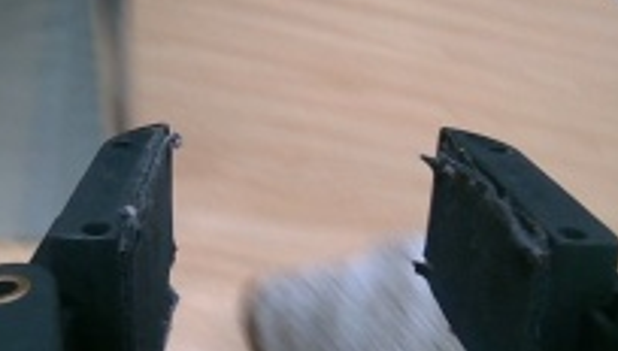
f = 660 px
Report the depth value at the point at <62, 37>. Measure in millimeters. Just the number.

343

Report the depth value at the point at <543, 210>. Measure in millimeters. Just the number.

81

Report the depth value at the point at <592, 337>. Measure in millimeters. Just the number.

75

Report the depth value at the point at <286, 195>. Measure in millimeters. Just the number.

277

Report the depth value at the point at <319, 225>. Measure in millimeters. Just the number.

267

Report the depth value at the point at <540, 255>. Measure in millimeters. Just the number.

76

